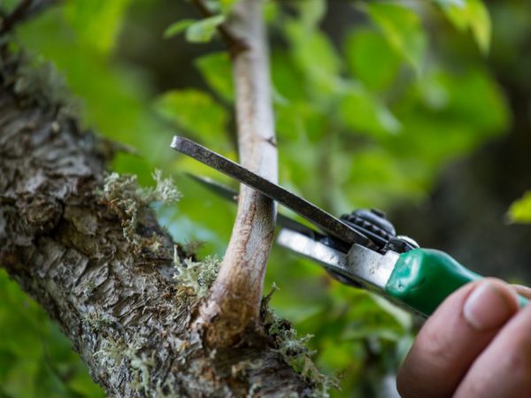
From the lens, the pruning shears are about 32.5cm away.
Relative to the camera, the green rubber handle sits at a depth of 29.1cm.
The metal blade at 272,192 sits 30.7cm from the camera.
The photo places the spot at 157,337 at a depth of 30.5cm.
